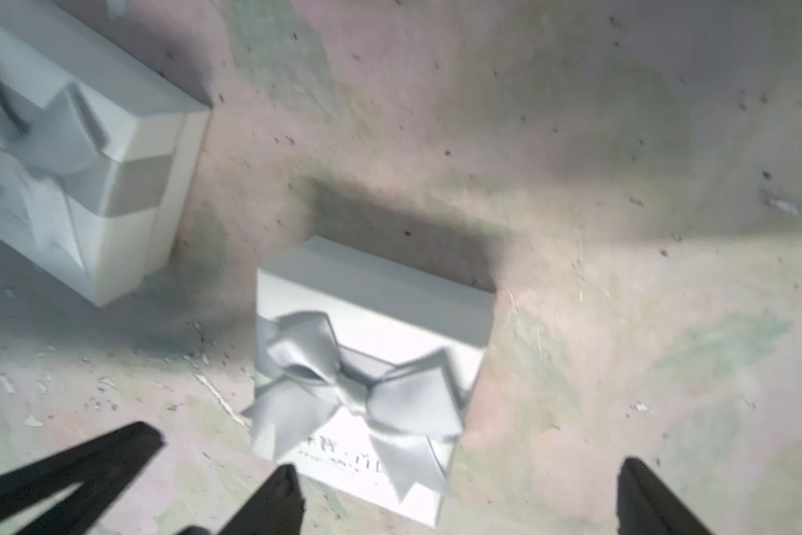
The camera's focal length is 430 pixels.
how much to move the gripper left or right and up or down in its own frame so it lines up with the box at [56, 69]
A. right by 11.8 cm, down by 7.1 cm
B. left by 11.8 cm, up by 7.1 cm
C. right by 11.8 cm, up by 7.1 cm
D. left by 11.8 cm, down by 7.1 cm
B. left by 11.8 cm, up by 7.1 cm

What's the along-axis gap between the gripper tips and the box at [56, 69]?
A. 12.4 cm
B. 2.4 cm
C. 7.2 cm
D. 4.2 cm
C. 7.2 cm

